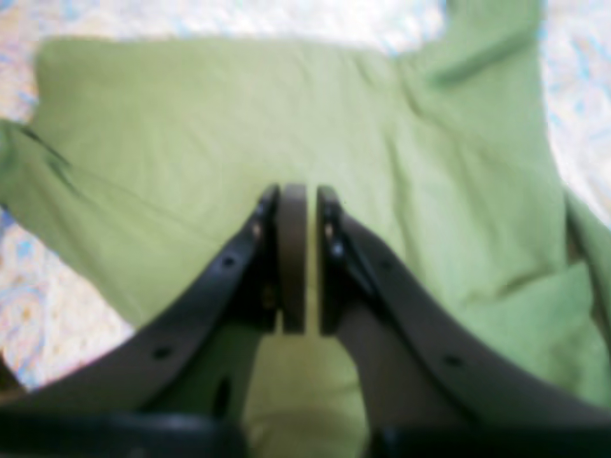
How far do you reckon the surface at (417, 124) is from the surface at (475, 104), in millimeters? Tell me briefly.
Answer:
From the surface at (417, 124) to the surface at (475, 104) it is 41 millimeters.
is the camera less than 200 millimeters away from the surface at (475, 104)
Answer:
No.
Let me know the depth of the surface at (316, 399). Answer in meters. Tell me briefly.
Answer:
The surface at (316, 399) appears at a camera distance of 0.229 meters.
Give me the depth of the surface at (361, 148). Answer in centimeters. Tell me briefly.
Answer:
In camera coordinates, the surface at (361, 148) has a depth of 27.2 centimeters.
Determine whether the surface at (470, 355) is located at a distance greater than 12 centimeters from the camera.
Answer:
No.
